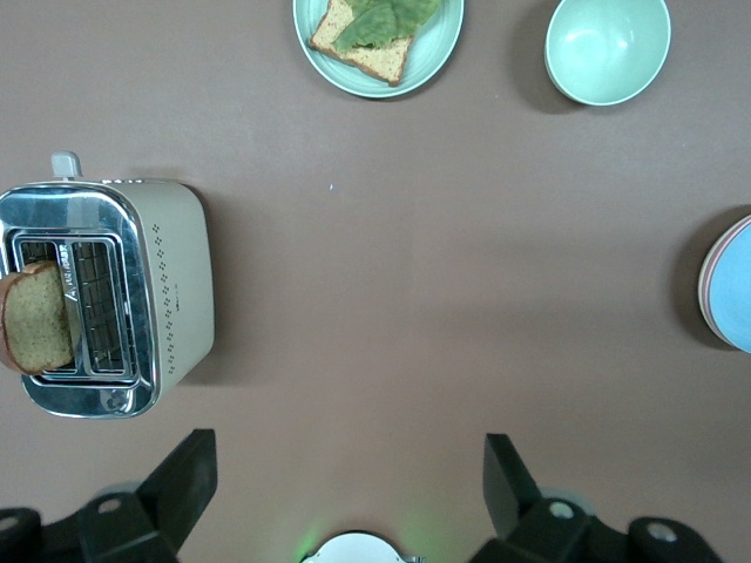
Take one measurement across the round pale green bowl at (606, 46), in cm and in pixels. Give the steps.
Actual size ≈ 13.2 cm
Opposite edges: (545, 52), (667, 52)
Apparent size = 667 - 545 = 122 px
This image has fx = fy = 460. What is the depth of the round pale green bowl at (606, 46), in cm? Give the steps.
Depth = focal length × actual size / apparent size = 460 × 13.2 / 122 = 49.8 cm
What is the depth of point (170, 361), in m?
0.50
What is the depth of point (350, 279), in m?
0.62
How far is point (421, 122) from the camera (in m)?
0.57
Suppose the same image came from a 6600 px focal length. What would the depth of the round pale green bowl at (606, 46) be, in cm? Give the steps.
Depth = focal length × actual size / apparent size = 6600 × 13.2 / 122 = 714.1 cm
